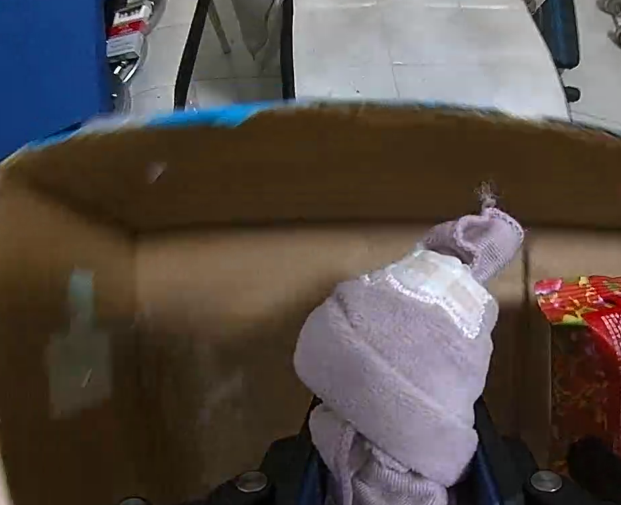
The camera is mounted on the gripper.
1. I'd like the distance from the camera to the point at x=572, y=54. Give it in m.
~0.989 m
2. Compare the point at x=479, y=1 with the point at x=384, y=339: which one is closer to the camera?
the point at x=384, y=339
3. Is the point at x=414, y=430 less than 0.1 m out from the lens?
yes
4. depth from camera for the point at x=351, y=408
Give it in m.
~0.079 m
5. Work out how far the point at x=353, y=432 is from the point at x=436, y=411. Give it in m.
~0.018 m
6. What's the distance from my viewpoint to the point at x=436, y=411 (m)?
~0.074 m
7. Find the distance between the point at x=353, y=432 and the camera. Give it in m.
~0.079 m
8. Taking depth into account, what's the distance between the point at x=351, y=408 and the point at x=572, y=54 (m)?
~1.373 m
